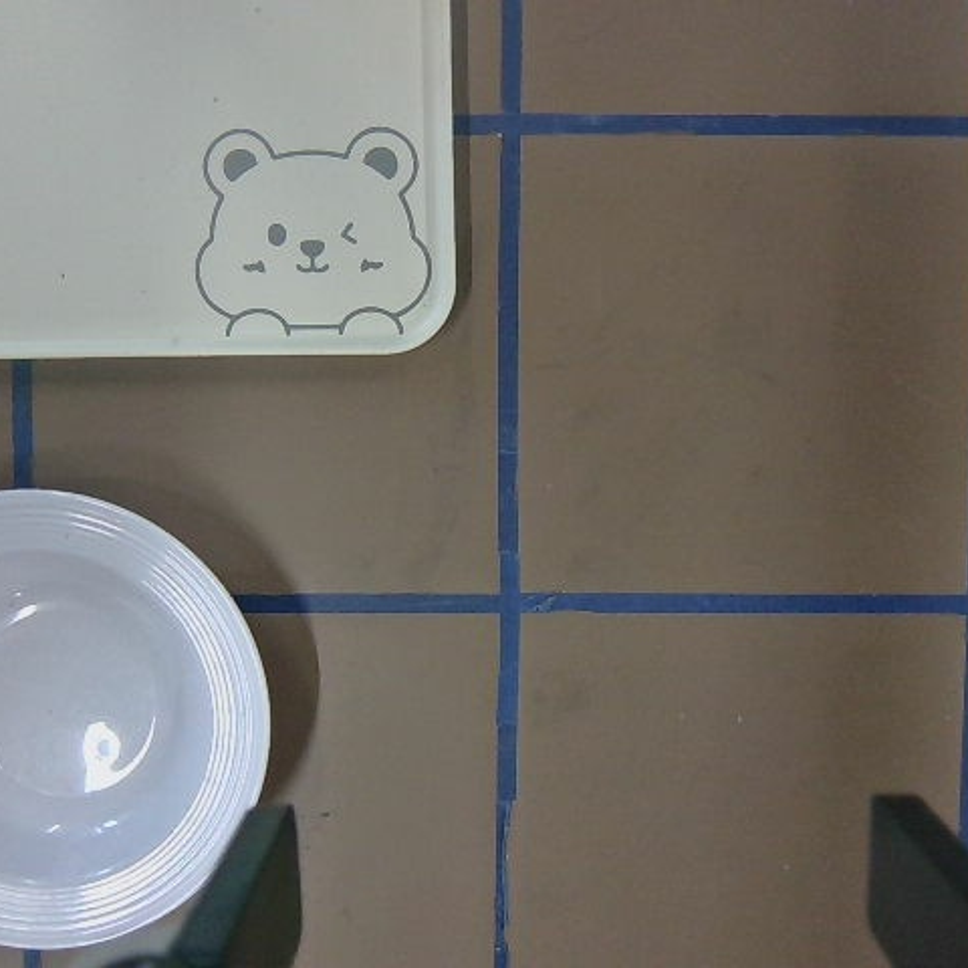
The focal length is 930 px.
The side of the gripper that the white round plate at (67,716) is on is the left.
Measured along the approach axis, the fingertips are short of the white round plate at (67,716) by 30.7 cm.
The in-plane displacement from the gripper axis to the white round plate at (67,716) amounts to 23.7 cm to the left and 8.9 cm down.
